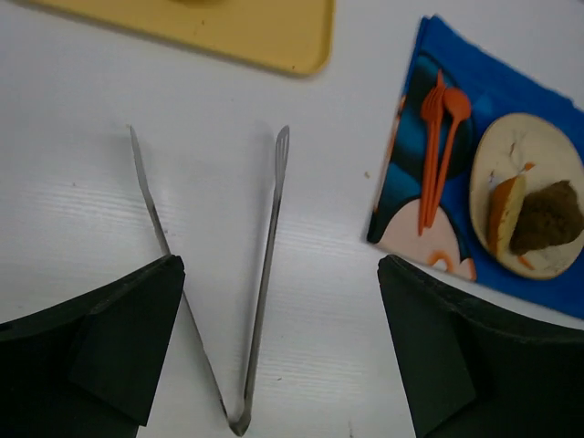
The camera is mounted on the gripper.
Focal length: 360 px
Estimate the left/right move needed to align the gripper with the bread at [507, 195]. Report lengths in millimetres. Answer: Right: 239 mm.
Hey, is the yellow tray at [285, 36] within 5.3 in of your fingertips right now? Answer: Nope.
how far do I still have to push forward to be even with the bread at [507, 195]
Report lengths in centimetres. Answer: ~18.5 cm.
